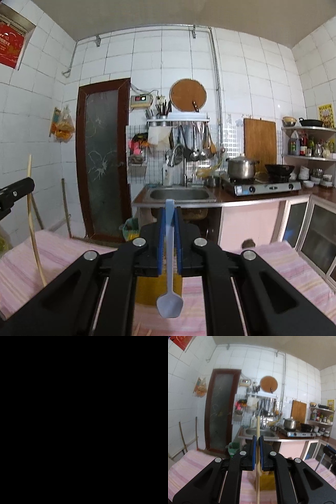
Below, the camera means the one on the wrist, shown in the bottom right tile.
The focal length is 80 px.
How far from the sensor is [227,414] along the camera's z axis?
1554 mm

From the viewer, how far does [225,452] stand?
1669 millimetres

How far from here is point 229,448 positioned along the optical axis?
1.319m

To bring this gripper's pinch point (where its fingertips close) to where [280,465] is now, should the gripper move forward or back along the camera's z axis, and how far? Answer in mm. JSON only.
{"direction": "back", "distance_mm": 73}

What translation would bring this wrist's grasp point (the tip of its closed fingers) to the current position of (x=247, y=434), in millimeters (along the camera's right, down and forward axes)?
(-79, 171, 999)

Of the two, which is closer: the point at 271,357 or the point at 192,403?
the point at 192,403

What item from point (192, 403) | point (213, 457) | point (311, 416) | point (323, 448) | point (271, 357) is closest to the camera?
point (213, 457)

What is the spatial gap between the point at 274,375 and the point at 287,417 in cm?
95.2

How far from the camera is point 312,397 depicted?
5.265 ft

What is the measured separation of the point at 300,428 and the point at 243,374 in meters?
1.618

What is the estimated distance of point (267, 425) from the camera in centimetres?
155.1

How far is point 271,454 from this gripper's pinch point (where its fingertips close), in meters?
0.058

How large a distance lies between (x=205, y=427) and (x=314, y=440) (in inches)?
89.94

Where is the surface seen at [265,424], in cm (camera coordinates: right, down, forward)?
(26.1, 8.7, 153.6)

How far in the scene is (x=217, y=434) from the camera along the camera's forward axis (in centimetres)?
161.3

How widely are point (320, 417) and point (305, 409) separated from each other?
0.472m

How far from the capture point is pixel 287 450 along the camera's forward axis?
1140 millimetres

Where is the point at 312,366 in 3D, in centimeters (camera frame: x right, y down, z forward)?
(177.8, -163.2, 146.3)

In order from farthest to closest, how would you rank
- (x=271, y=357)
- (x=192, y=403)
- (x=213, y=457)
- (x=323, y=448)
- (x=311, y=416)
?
(x=311, y=416) → (x=271, y=357) → (x=192, y=403) → (x=323, y=448) → (x=213, y=457)

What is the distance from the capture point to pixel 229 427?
159.2 centimetres

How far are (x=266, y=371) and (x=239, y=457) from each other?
1771 millimetres

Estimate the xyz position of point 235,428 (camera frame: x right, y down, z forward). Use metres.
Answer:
(-0.342, 0.173, 1.588)

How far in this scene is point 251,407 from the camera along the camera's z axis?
1.406 metres

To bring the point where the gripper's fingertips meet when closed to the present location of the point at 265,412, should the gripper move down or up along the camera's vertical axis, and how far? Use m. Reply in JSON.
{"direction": "up", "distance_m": 0.165}

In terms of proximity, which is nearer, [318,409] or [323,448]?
[323,448]

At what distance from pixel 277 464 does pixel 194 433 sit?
6.455ft

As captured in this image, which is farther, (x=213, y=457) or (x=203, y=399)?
(x=203, y=399)
